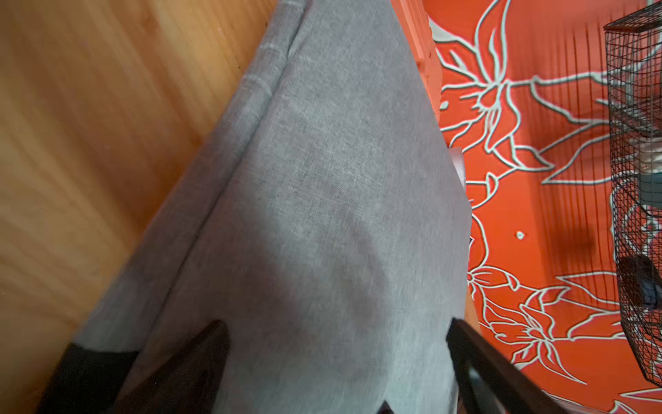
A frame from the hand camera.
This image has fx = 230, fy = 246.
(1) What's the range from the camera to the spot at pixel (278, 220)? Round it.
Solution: Roughly 4 inches.
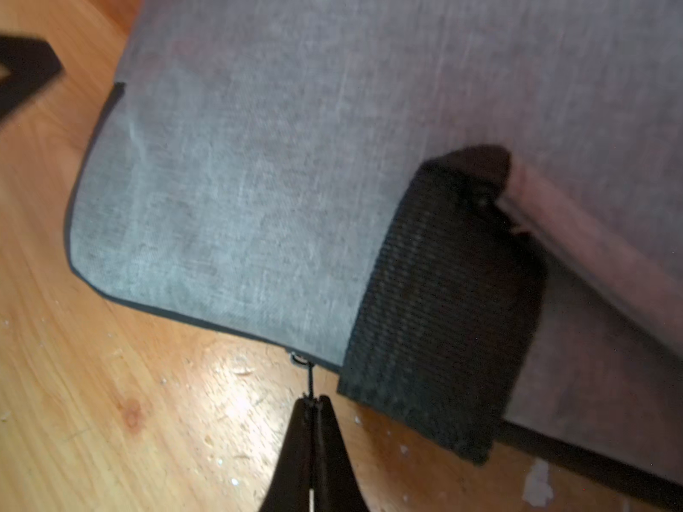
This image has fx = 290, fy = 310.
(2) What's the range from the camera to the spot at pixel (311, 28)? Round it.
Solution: Roughly 4 inches.
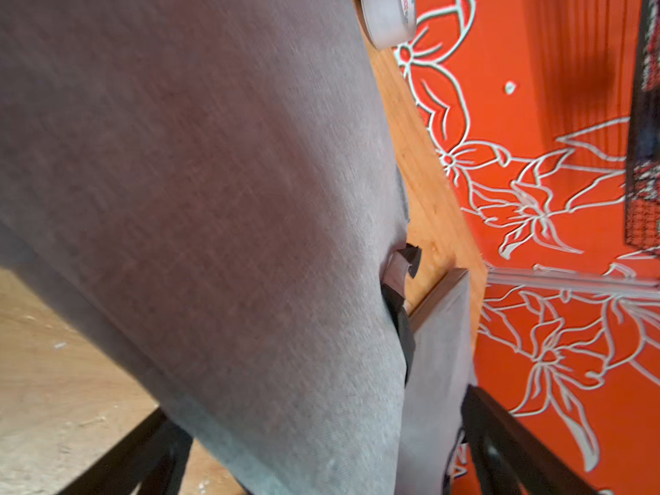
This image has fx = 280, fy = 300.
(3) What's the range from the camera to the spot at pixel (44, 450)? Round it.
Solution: Roughly 6 inches.
